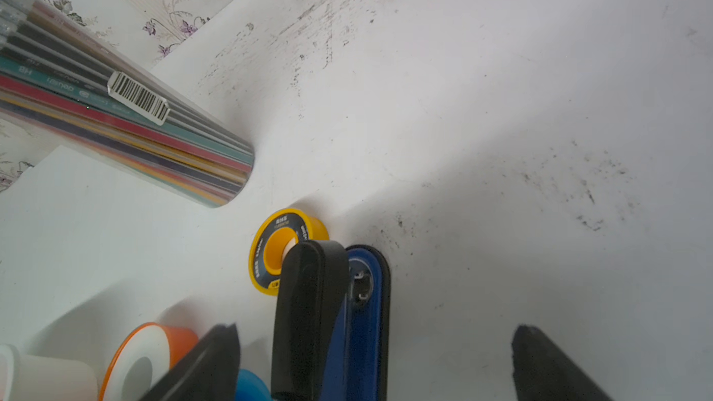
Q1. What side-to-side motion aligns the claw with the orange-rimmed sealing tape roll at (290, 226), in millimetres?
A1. Close to 53 millimetres to the left.

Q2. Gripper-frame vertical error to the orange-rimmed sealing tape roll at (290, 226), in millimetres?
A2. Move the gripper 59 millimetres down.

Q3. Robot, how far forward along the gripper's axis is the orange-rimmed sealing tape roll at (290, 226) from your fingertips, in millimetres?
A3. About 122 millimetres.

